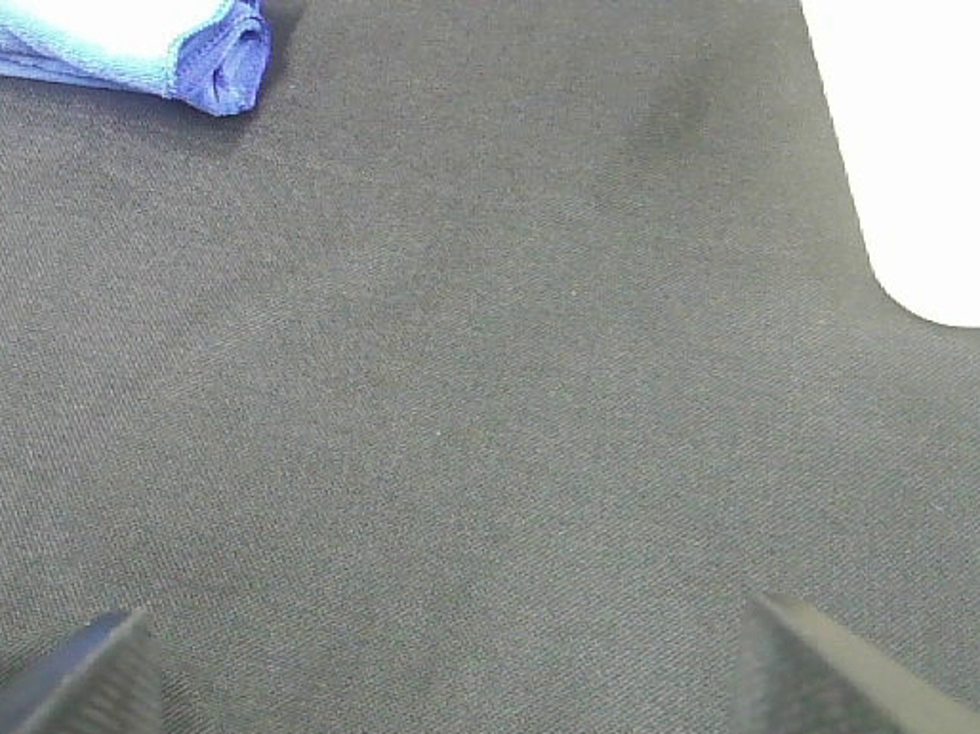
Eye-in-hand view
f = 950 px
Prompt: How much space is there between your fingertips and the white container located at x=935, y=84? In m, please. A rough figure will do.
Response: 0.44 m away.

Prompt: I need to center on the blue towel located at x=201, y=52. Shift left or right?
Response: That's left.

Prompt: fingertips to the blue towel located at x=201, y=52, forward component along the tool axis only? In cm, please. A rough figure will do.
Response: About 33 cm along the axis.

